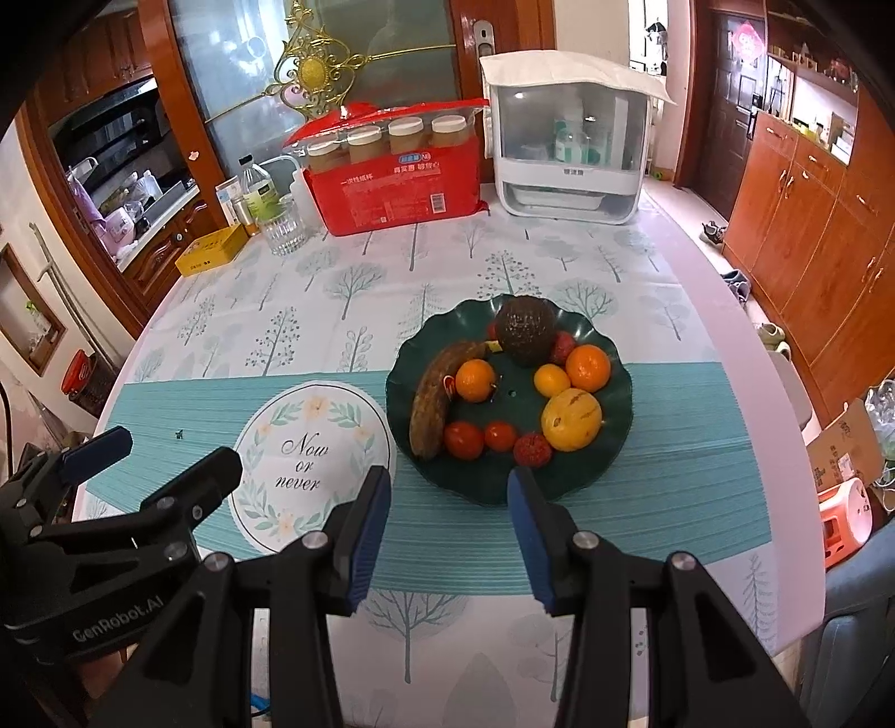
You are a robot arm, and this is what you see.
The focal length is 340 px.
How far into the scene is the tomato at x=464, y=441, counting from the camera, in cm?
~29.0 centimetres

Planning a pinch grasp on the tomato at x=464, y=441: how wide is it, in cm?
~3.5 centimetres

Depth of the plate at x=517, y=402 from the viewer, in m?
~0.328 metres

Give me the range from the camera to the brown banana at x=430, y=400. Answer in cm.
~30.4 centimetres

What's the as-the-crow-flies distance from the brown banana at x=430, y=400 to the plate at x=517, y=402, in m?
~0.087 metres

